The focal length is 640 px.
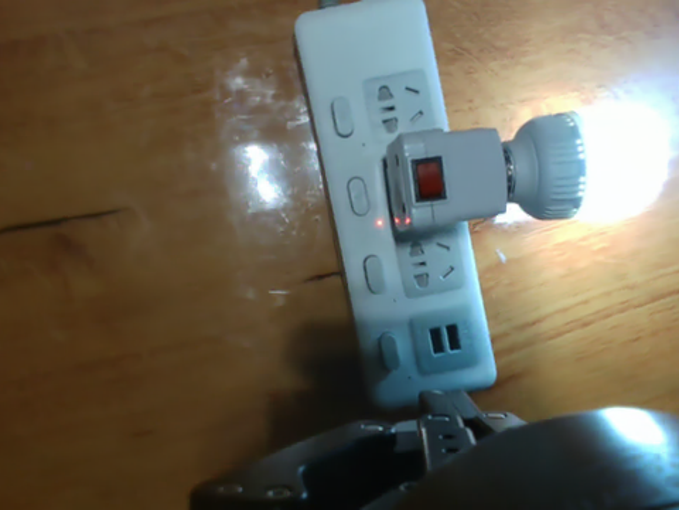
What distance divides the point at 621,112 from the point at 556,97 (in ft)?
0.13

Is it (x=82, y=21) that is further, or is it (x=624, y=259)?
(x=624, y=259)

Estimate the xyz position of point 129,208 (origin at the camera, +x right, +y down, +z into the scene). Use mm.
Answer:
(-119, -26, 361)

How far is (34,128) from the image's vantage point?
1.170ft

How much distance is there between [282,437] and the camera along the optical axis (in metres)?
0.37

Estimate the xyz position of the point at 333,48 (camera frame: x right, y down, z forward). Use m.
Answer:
(-0.003, -0.108, 0.336)

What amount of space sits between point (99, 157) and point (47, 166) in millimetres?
29

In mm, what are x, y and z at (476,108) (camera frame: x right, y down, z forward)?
(79, -85, 372)

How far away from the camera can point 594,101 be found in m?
0.38

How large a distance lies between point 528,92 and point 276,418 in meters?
0.24

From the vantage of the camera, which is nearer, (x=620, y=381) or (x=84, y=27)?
(x=84, y=27)

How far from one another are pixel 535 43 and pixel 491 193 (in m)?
0.14

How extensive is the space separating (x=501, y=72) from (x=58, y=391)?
31.2 centimetres

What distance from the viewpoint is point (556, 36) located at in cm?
37.4

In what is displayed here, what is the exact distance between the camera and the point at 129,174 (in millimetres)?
361

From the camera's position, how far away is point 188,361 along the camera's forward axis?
366 millimetres

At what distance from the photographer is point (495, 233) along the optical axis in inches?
14.78

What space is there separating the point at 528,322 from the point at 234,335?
17.2cm

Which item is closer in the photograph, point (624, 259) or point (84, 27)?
point (84, 27)

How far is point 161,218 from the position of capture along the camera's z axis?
0.36 metres

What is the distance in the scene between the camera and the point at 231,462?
369 mm
